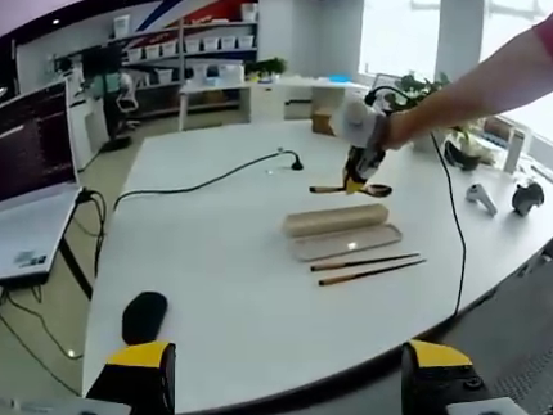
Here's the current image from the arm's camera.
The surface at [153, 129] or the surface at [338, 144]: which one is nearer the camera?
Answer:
Going with the surface at [338, 144].
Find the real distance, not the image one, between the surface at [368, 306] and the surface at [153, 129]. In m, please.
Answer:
My estimate is 4.94 m.
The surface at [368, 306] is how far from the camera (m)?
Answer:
Roughly 0.39 m from the viewpoint.
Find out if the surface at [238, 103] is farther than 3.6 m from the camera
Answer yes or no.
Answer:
Yes
